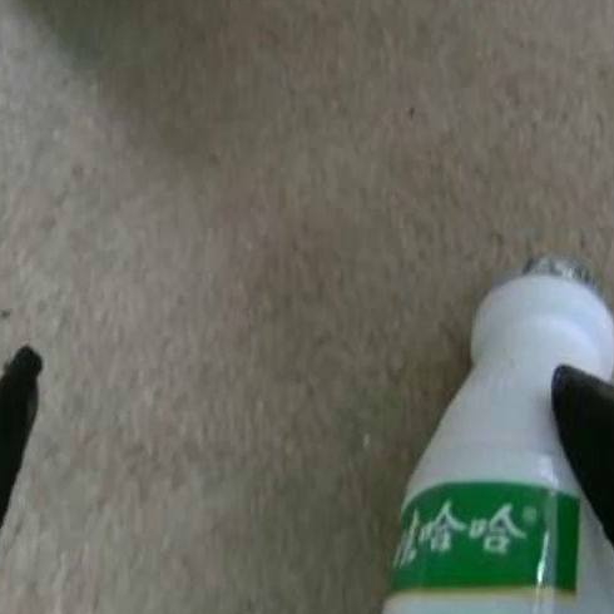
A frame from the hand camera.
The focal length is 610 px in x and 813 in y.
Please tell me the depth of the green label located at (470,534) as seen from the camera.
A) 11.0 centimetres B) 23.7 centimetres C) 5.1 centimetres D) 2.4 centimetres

A)

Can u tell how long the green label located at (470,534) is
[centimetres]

3.1 centimetres

